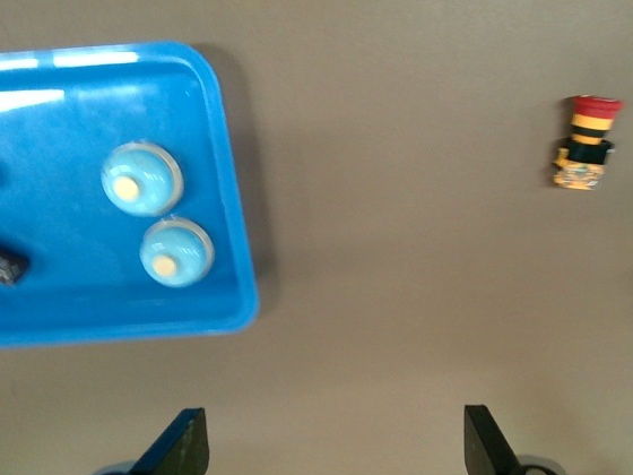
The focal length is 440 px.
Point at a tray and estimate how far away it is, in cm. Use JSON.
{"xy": [76, 103], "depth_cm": 37.9}
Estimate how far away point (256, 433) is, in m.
0.528
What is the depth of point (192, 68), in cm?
34.3
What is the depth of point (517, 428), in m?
0.528
